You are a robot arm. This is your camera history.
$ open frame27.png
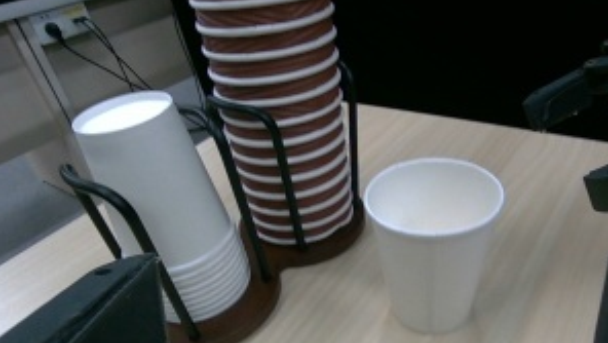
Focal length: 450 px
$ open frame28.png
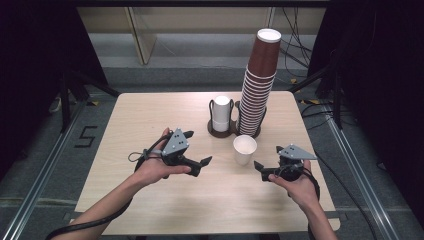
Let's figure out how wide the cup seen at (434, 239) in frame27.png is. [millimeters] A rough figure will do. About 60 millimeters, judging by the image.
